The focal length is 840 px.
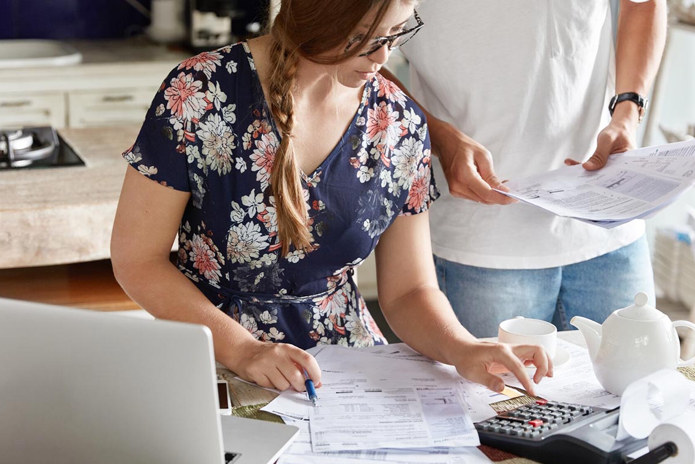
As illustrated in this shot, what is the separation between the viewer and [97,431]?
85 centimetres

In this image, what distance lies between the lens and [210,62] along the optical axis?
4.32ft

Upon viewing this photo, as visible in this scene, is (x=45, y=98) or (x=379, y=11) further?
(x=45, y=98)

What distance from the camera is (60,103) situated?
138 inches

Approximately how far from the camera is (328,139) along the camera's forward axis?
4.51 ft

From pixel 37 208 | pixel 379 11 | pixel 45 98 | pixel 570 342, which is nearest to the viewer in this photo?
pixel 379 11

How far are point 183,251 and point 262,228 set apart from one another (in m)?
0.17

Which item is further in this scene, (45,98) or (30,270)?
(45,98)

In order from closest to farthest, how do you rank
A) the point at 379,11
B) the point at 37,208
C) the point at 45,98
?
1. the point at 379,11
2. the point at 37,208
3. the point at 45,98

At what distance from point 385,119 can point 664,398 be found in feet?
2.12

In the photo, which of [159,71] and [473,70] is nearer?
[473,70]

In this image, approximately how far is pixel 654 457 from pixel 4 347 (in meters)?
0.71

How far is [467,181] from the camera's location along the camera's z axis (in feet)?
4.76

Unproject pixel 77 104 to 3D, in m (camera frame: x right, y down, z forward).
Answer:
(-1.13, -0.53, 3.52)

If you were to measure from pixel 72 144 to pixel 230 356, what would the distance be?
4.67 ft

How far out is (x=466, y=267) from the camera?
5.31ft

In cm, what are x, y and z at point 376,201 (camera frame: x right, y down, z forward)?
(5, -5, 139)

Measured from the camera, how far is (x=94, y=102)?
3543 mm

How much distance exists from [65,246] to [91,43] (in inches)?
93.5

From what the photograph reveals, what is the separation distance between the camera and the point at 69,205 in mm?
1901

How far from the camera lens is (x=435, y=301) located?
1.38 m

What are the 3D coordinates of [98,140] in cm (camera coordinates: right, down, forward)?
(-73, -27, 246)

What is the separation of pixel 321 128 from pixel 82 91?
7.97 feet
